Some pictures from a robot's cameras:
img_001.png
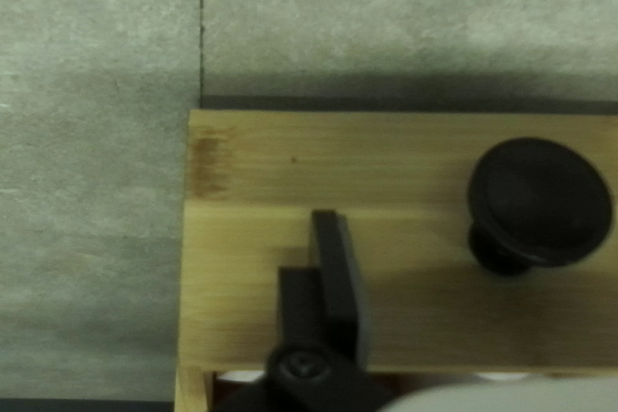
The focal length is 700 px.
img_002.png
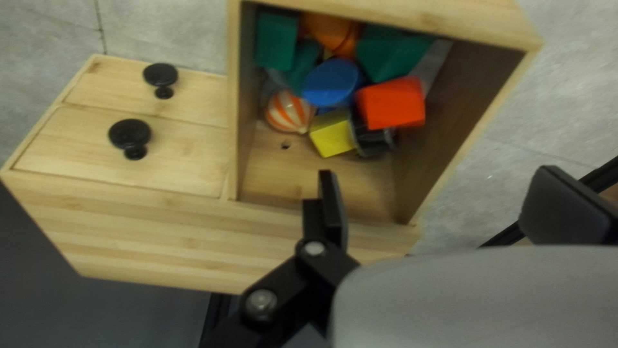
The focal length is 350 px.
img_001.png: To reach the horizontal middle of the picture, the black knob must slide left.
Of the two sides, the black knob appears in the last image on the left.
